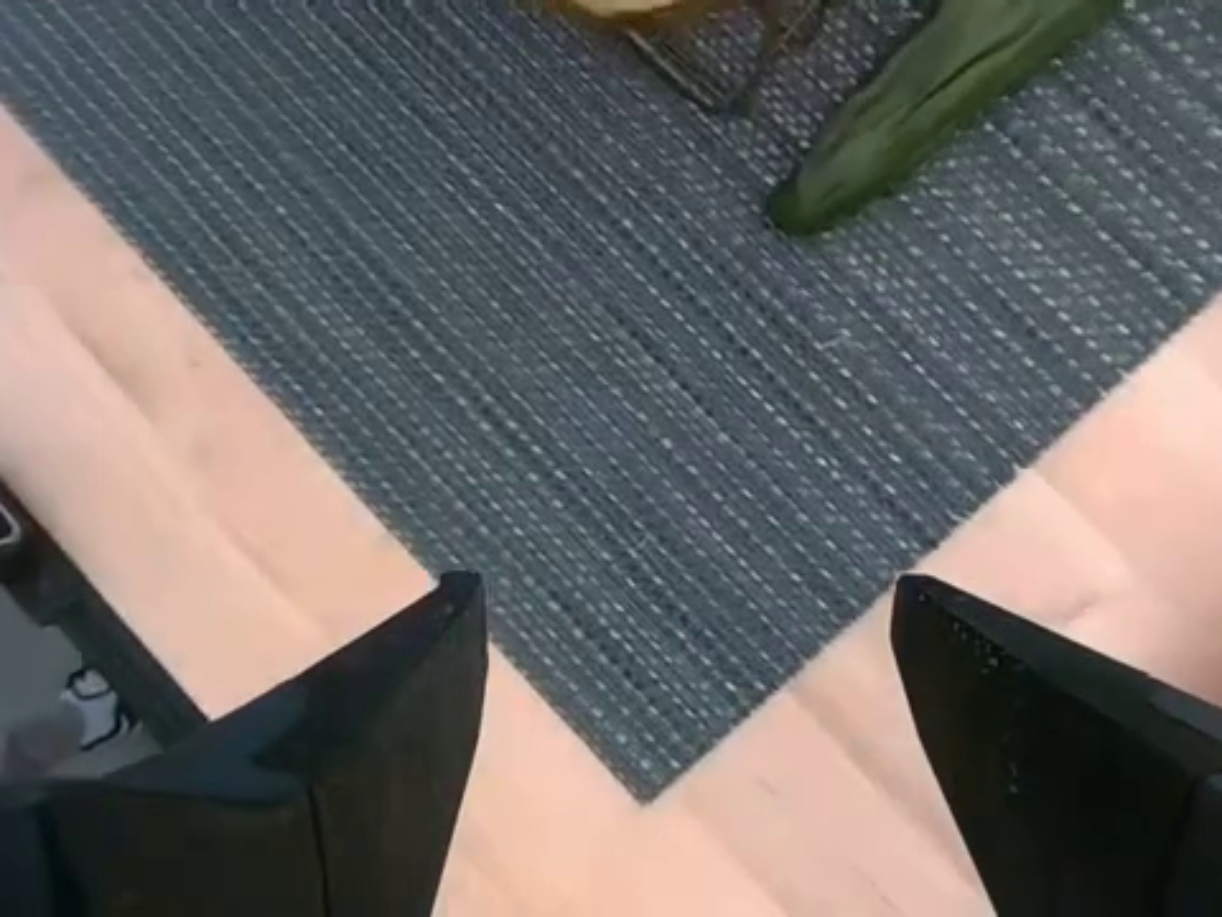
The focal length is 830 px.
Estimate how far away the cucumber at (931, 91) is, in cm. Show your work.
True size ≈ 2.5 cm
Edges: (899, 52), (962, 129)
Size in pixels = √((962 - 899)² + (129 - 52)²) = 99 px
Depth = focal length × true size / size in pixels = 830 × 2.5 / 99 = 21.0 cm
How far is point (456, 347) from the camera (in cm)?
24.9
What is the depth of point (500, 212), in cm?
24.3
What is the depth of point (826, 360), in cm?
22.9
